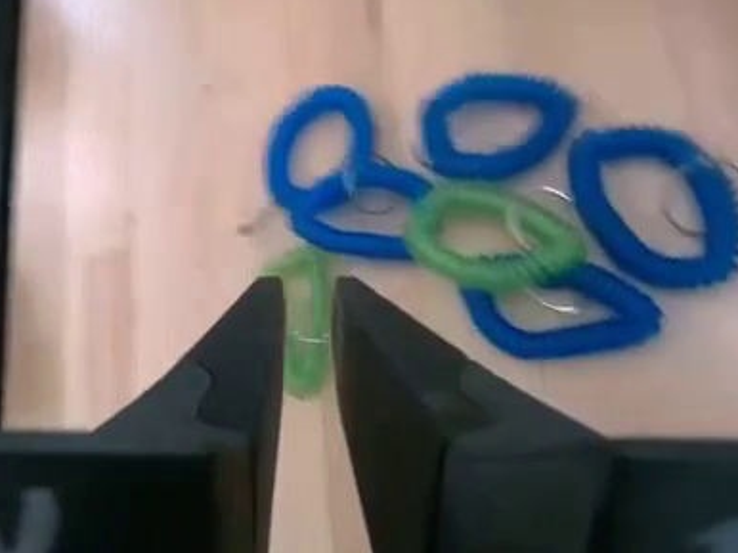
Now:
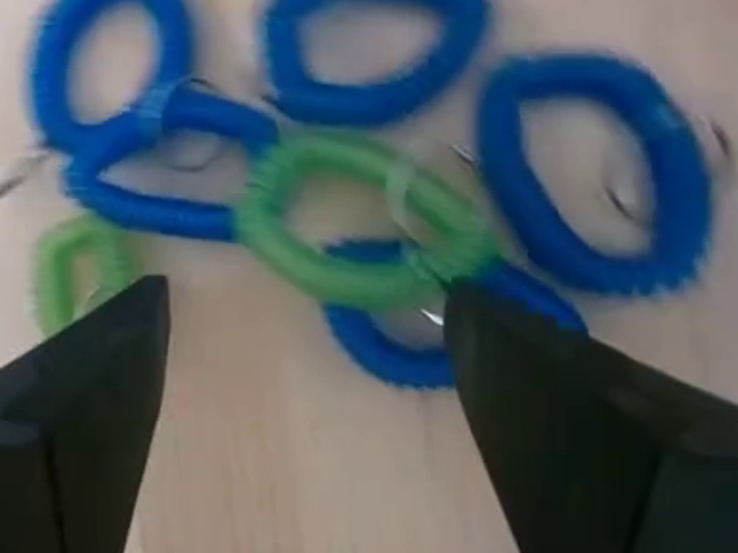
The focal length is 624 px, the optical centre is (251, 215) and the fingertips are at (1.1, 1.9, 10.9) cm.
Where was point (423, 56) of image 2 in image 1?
[531, 134]
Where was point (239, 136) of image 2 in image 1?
[406, 192]
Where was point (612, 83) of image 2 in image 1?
[661, 144]
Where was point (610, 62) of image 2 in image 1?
[657, 130]
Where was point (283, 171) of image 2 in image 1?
[437, 208]
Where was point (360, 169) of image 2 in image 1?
[488, 205]
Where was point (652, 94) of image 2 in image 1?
[692, 151]
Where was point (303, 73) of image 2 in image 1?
[449, 148]
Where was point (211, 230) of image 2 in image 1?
[389, 251]
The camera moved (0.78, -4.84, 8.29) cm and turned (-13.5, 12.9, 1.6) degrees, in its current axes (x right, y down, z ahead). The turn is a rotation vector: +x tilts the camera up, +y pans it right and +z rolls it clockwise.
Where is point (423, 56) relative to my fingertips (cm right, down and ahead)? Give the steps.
In image 1: (531, 134)
Lens distortion: small
With the camera's turn undone = (531, 134) rotated by (13.5, -12.9, -1.6) degrees = (382, -18)
Shift in y = -18 - 56 = -74 px
Pixels from centre = -18 - 215 = -233 px
Depth = (focal length · move down - pixels from centre · move ahead) / shift = (624 · (-4.84) - (-233) · 8.29) / (-74) = (-3020.16 - (-1931.57)) / (-74) = -1088.59 / (-74) = 14.7 cm
Right of the camera = (x - centre x) · depth / focal length = (423 - 251) · 14.7 / 624 = 4.1 cm
Down from the camera = (y - centre y) · depth / focal length = (56 - 215) · 14.7 / 624 = -3.7 cm
From the fingertips = (right, down, depth) - fingertips = (4.1, -3.7, 14.7) - (1.1, 1.9, 10.9) = (3.0, -5.6, 3.8) cm
Between the fingers? no
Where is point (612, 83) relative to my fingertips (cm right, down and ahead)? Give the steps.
In image 1: (661, 144)
Lens distortion: small
With the camera's turn undone = (661, 144) rotated by (13.5, -12.9, -1.6) degrees = (495, -5)
Shift in x = 495 - 612 = -117 px
Pixels from centre = 495 - 251 = 244 px
Depth = (focal length · move right - pixels from centre · move ahead) / shift = (624 · 0.78 - 244 · 8.29) / (-117) = (486.72 - 2022.76) / (-117) = -1536.04 / (-117) = 13.1 cm
Right of the camera = (x - centre x) · depth / focal length = (612 - 251) · 13.1 / 624 = 7.6 cm
Down from the camera = (y - centre y) · depth / focal length = (83 - 215) · 13.1 / 624 = -2.8 cm
From the fingertips = (right, down, depth) - fingertips = (7.6, -2.8, 13.1) - (1.1, 1.9, 10.9) = (6.5, -4.7, 2.2) cm
Between the fingers? no
